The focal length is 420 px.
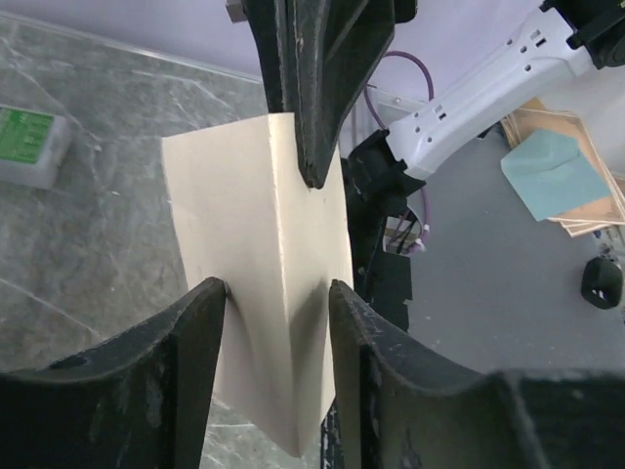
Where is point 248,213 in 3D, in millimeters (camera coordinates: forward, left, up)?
(127, 19, 6)

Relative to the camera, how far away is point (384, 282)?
1.899 feet

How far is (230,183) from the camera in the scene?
13.0 cm

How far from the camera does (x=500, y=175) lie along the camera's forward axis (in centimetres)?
77.4

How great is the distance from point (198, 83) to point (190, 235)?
0.573 metres

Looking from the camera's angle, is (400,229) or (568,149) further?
(568,149)

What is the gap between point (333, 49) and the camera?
13.0 cm

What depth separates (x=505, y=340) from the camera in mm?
600

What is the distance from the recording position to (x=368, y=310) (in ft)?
0.371

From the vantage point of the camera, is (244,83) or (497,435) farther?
(244,83)

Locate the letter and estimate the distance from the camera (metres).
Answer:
[262, 225], 0.124 metres

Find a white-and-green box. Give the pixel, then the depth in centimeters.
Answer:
(6,142), 46.3 centimeters

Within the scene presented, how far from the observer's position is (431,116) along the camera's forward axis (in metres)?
0.459

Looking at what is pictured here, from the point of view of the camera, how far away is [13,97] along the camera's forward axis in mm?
542

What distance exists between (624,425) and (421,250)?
61.3cm

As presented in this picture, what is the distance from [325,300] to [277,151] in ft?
0.142

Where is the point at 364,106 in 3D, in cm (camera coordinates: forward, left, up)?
(75.0, -9.2, 22.7)

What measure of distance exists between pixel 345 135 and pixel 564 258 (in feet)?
1.386

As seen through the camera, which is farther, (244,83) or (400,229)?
(244,83)
